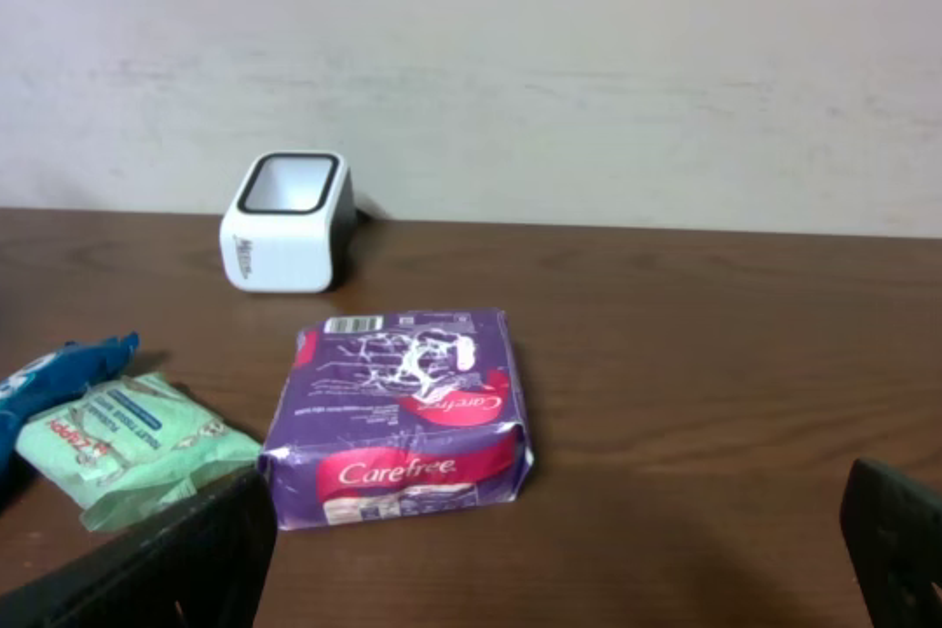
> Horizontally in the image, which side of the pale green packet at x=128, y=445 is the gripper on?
right
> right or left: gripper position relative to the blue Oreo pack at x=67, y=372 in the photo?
right
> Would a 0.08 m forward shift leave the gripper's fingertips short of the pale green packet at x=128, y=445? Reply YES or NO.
YES
